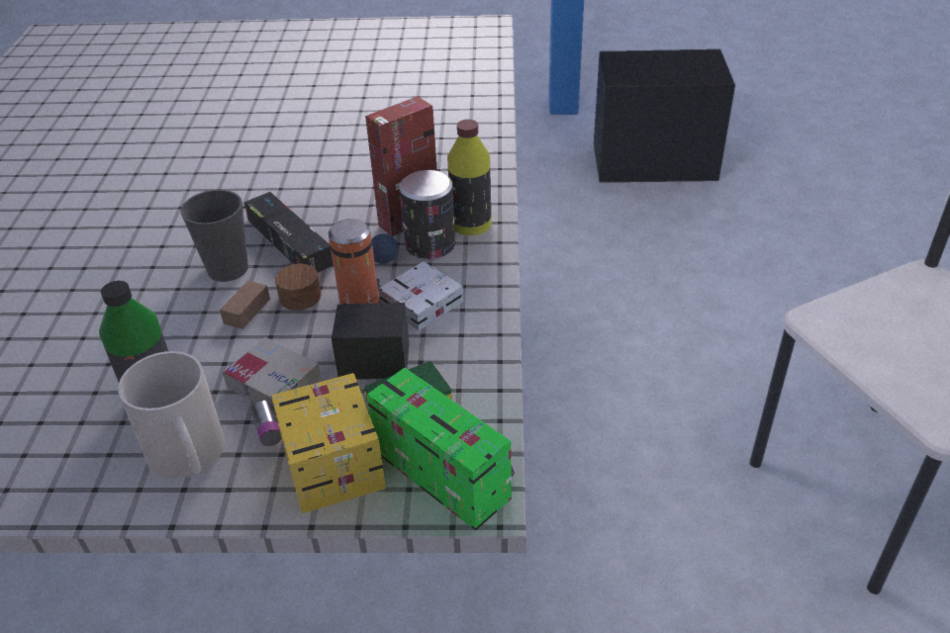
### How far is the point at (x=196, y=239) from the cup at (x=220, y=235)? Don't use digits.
Four centimetres

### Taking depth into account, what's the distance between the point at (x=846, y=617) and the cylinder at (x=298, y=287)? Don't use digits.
One hundred thirty-six centimetres

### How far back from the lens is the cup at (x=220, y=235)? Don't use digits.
One hundred twenty-four centimetres

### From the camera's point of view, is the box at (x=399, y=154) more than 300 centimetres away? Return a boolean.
False

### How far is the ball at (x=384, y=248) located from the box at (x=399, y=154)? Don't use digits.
Thirteen centimetres

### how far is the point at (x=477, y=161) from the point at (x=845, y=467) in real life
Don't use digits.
One hundred thirty-six centimetres

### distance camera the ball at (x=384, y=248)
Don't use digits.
One hundred twenty-nine centimetres

